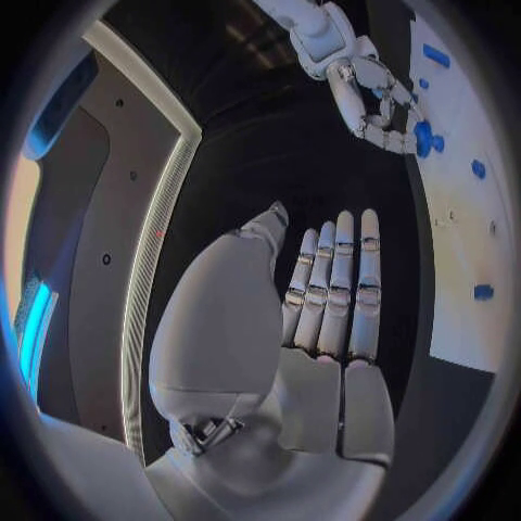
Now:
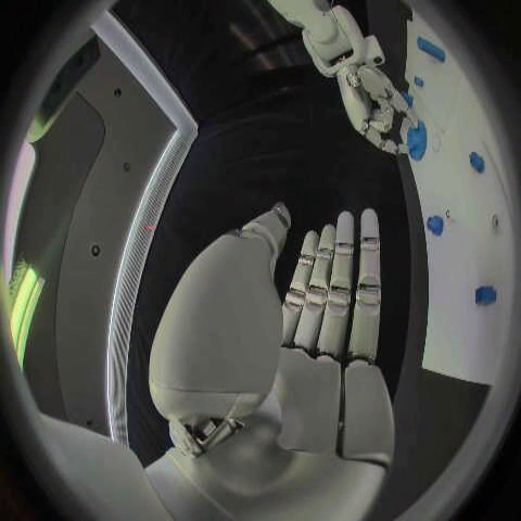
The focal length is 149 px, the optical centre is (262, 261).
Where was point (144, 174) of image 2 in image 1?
[151, 181]
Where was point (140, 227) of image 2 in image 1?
[150, 233]
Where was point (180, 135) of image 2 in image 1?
[185, 140]
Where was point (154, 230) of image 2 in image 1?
[164, 235]
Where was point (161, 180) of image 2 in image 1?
[168, 186]
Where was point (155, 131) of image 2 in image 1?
[160, 138]
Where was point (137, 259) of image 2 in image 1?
[147, 265]
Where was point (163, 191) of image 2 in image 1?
[170, 197]
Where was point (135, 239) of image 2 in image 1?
[145, 245]
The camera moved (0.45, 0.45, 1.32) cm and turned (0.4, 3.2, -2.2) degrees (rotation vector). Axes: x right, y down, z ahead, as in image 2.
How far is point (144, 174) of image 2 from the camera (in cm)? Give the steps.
In image 1: (151, 181)
Lens distortion: too large to triangulate
Depth by eye ≈ 89.9 cm
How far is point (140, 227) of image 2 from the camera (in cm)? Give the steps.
In image 1: (150, 233)
Lens distortion: too large to triangulate
Depth by eye ≈ 86.7 cm
